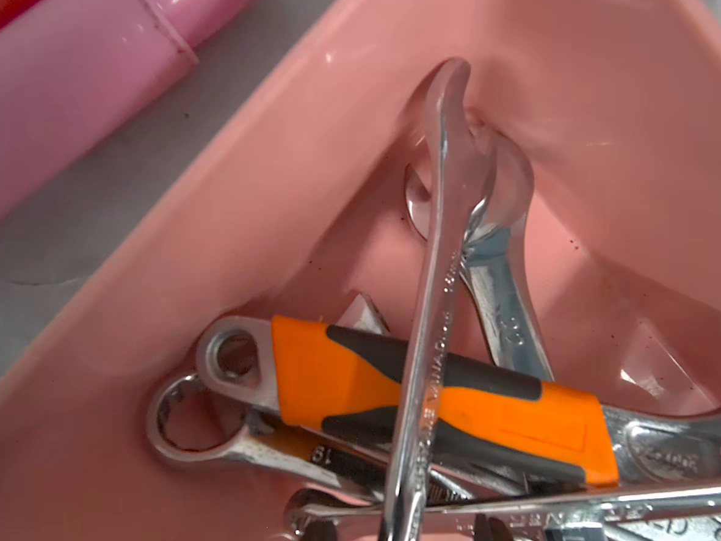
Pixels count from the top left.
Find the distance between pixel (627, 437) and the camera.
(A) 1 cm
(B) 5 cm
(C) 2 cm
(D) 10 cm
(D)
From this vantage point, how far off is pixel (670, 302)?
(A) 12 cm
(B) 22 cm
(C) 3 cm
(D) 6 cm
(A)
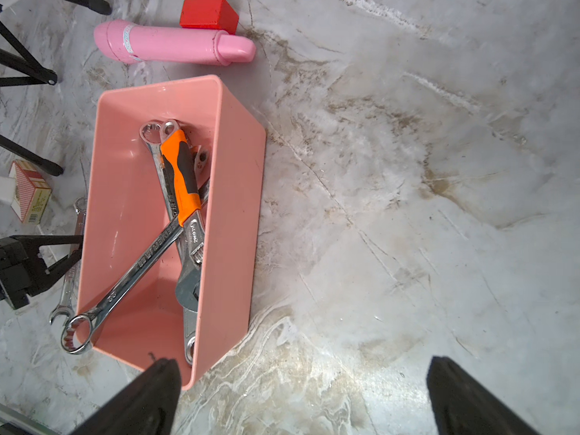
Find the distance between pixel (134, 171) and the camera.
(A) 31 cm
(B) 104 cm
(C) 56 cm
(A)
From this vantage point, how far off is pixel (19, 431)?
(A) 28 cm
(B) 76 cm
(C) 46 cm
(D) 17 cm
(C)
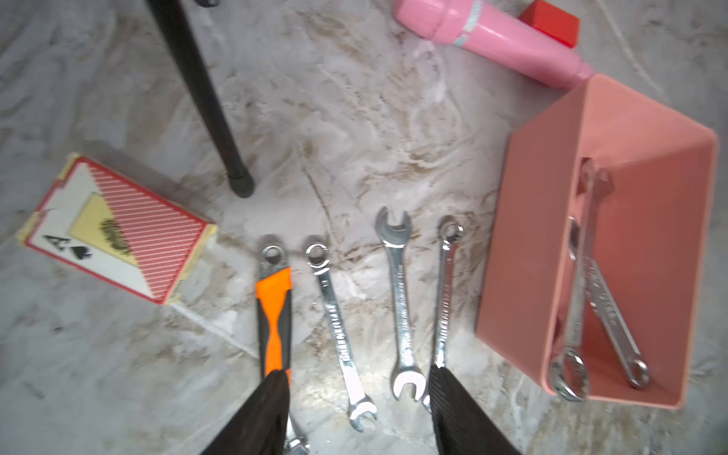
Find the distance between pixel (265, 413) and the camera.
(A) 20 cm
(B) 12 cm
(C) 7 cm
(C)
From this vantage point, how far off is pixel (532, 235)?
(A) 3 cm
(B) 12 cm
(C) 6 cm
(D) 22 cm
(D)
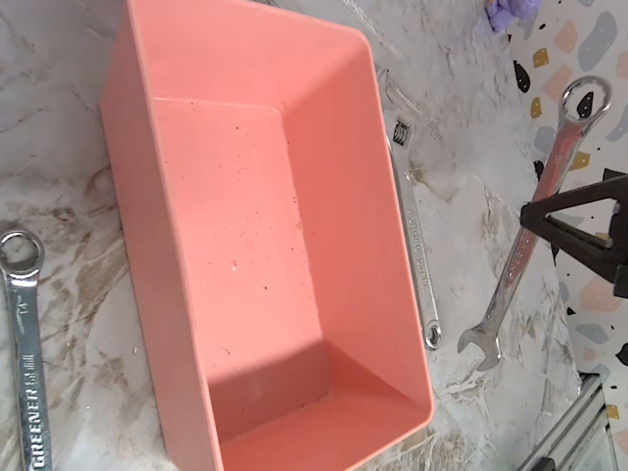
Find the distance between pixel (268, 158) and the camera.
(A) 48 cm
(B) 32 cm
(B)
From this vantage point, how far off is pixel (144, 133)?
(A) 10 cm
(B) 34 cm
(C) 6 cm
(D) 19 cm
(D)
